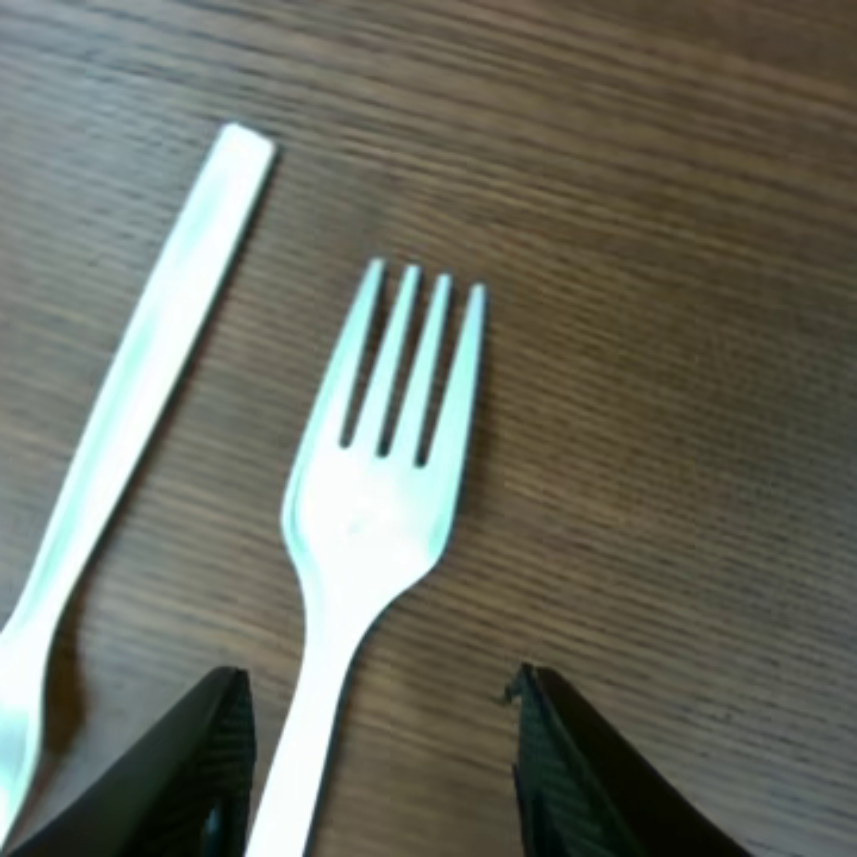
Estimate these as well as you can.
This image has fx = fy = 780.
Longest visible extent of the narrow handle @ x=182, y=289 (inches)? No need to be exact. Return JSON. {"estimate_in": 4}
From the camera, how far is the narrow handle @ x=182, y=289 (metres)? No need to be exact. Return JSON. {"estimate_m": 0.14}
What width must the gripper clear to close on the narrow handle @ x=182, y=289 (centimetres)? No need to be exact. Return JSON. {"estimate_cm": 1}
